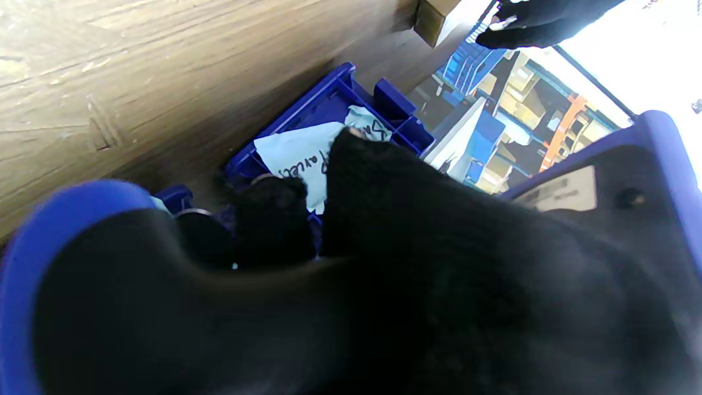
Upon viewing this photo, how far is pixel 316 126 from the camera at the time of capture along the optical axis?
0.40 meters

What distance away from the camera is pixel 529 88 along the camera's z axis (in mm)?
1153

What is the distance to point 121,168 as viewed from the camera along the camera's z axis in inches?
9.89

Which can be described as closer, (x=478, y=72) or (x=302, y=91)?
(x=302, y=91)

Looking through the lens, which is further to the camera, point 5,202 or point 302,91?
point 302,91

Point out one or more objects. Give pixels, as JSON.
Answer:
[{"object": "scanner", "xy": [367, 321]}]

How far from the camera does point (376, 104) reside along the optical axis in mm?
427

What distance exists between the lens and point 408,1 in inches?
18.45

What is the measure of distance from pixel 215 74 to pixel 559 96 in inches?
46.87

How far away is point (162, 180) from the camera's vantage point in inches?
11.90

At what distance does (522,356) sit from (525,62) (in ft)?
4.35

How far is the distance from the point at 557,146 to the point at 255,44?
3.377 ft

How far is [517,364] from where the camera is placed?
2.58 inches

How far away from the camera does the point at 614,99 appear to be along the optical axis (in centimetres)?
120.9

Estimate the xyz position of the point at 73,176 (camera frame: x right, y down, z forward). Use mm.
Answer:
(-175, -14, 220)

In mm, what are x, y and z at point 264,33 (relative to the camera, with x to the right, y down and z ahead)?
(-67, -125, 279)

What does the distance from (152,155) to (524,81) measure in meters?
1.17

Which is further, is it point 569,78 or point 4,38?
point 569,78
